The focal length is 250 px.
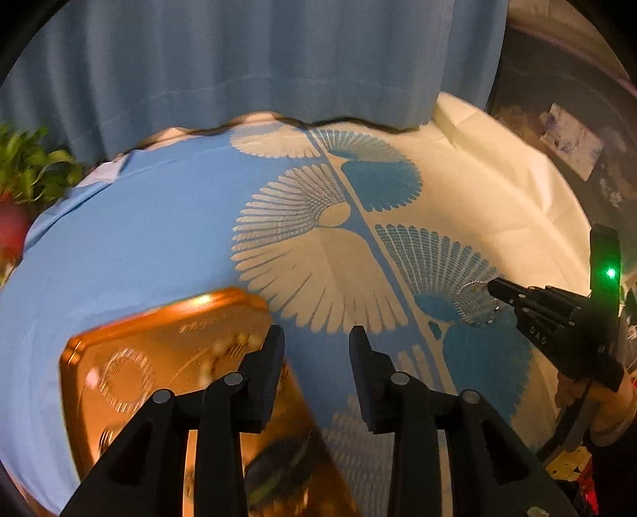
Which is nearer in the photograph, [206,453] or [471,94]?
[206,453]

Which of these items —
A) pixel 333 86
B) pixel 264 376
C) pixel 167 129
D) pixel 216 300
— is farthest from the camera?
pixel 167 129

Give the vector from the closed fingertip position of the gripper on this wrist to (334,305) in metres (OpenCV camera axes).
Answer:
(0.016, -0.002, 0.093)

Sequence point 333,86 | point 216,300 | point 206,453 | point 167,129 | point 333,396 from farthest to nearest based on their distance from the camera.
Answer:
point 167,129 > point 333,86 > point 216,300 > point 333,396 > point 206,453

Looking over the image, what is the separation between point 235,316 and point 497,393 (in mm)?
268

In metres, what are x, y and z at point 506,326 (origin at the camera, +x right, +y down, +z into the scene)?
(0.218, 0.065, 0.215)

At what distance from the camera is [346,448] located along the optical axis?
15.0 cm

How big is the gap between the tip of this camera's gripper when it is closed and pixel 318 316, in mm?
86

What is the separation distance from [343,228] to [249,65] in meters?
0.399

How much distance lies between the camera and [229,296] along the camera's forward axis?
21.0cm

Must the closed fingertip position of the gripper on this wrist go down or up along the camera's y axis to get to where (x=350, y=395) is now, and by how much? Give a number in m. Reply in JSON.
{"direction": "down", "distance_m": 0.065}

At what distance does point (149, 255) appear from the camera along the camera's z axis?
244 millimetres

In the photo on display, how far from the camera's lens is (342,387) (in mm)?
180

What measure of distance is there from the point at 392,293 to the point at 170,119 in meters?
0.547

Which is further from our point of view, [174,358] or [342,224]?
[342,224]

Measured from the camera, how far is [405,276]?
24.7cm

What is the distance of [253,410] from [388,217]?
28.1cm

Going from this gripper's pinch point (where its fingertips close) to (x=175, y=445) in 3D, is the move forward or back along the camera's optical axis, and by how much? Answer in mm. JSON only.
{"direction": "back", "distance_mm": 80}

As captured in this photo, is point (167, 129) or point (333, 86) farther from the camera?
point (167, 129)

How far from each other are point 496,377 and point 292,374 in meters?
0.203

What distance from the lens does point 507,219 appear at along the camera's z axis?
33.2 cm

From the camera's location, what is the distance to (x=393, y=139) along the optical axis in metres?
0.451

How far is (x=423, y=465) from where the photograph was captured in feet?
0.135

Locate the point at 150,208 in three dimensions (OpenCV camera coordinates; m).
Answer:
(-0.244, -0.090, 0.292)

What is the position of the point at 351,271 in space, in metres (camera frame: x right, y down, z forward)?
(0.035, 0.001, 0.247)

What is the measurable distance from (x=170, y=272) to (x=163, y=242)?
0.053m

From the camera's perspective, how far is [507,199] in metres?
0.373
